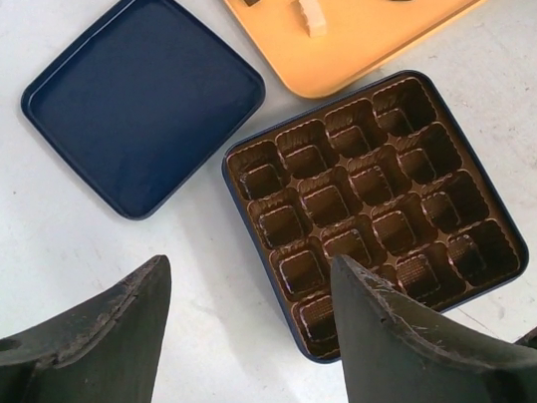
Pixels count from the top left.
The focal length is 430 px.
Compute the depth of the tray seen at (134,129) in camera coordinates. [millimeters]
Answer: 416 mm
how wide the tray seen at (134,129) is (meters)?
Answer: 0.192 m
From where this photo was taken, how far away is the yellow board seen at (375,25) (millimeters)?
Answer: 415 mm
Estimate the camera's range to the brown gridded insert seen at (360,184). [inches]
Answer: 14.6 in
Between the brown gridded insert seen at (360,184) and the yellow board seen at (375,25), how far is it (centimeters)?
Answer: 16.5 cm
